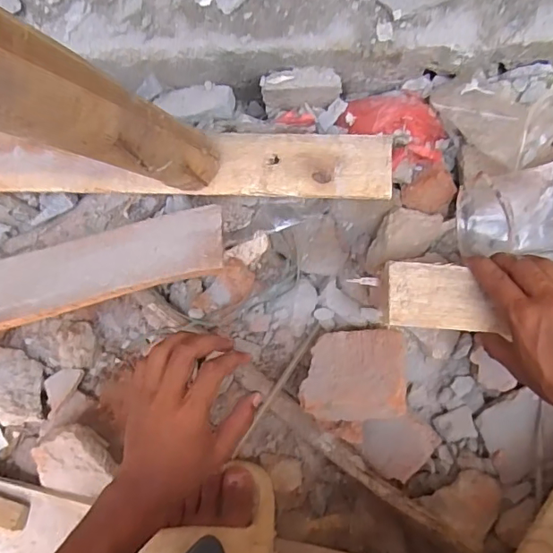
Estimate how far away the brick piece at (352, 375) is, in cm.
49.5
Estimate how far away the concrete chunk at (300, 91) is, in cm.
52.3
